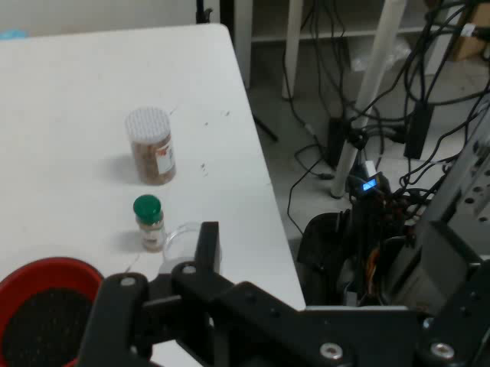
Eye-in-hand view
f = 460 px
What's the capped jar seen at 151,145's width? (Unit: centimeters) approximately 6.1 centimeters
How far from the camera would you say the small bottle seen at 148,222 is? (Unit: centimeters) approximately 61.9 centimeters
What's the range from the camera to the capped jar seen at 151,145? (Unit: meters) approximately 0.679 meters
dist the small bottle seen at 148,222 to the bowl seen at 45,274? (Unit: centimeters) approximately 15.0 centimeters
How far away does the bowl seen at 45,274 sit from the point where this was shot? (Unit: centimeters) approximately 61.5 centimeters
